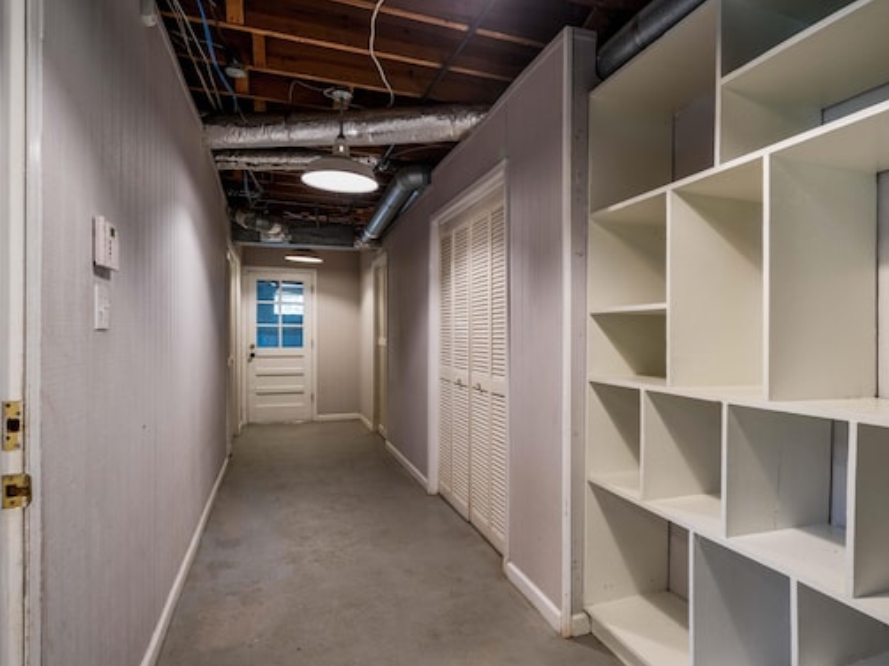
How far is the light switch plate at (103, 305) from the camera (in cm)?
150.7
